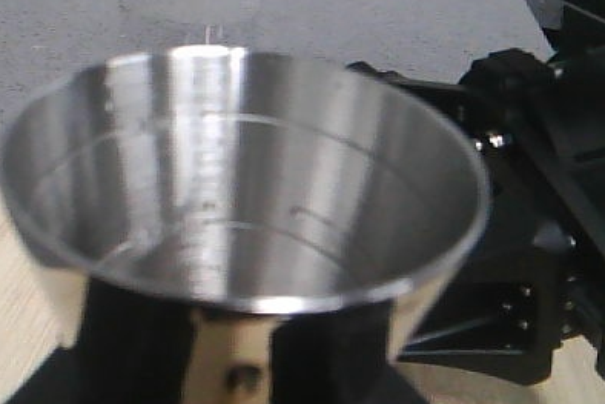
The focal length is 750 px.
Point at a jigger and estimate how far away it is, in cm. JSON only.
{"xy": [264, 215], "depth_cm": 10.1}
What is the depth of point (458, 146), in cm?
7.7
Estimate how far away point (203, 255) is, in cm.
10.6
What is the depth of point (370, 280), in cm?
9.1
